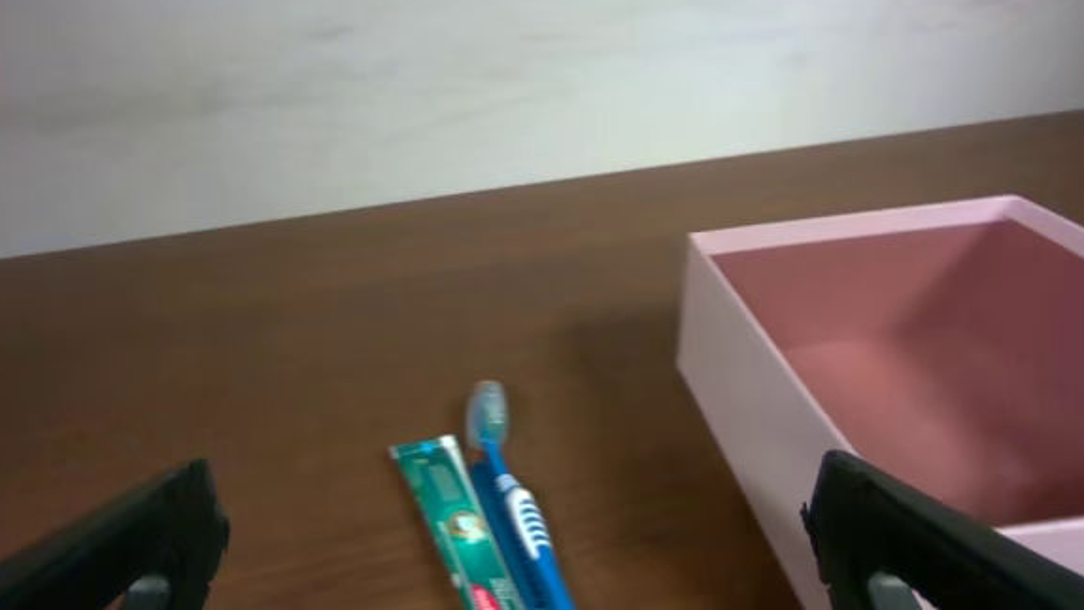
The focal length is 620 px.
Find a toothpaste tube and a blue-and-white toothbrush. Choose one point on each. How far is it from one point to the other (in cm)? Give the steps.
Toothpaste tube: at (429, 459), depth: about 31.3 cm
Blue-and-white toothbrush: at (488, 403), depth: about 32.9 cm
Difference across the image: about 3.9 cm
Depth difference = 32.9 - 31.3 = 1.6 cm
Distance = sqrt(difference across the image^2 + depth difference^2) = sqrt(3.9^2 + 1.6^2) = 4.2 cm
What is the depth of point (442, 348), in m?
0.41
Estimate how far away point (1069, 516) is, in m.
0.27
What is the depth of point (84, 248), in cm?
58.2
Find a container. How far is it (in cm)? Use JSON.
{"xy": [903, 333], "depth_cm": 38.8}
